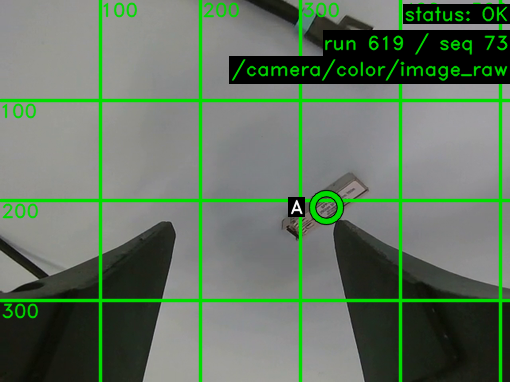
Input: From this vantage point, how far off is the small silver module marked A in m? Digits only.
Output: 0.187
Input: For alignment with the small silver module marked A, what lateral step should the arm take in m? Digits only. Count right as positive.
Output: 0.043
